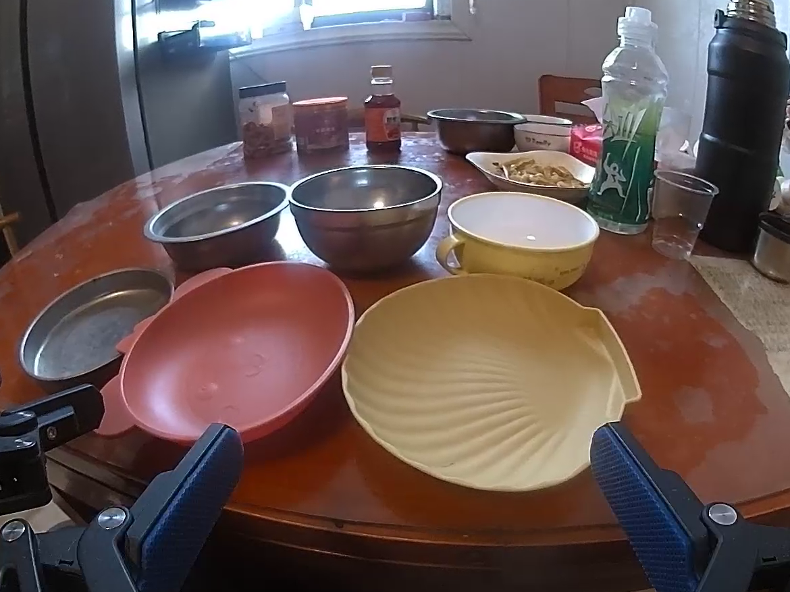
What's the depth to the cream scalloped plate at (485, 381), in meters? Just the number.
0.211
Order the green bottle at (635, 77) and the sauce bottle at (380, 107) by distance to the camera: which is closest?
green bottle
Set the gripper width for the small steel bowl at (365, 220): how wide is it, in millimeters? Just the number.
99
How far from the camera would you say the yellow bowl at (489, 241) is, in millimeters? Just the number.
257
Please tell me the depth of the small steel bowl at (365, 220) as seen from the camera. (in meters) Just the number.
0.263
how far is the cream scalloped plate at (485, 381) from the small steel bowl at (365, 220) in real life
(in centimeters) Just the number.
12.8
